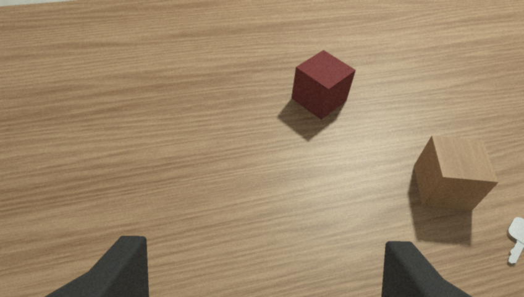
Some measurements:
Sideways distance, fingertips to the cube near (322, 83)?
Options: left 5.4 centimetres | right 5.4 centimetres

right 5.4 centimetres

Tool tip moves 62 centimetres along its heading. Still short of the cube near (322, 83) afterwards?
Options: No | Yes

No

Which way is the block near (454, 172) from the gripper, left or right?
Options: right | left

right

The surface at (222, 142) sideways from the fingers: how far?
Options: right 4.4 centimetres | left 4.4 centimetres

left 4.4 centimetres

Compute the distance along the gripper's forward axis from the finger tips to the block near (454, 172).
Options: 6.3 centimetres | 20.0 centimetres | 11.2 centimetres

20.0 centimetres

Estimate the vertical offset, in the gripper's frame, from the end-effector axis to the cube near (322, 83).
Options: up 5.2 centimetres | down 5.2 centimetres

up 5.2 centimetres

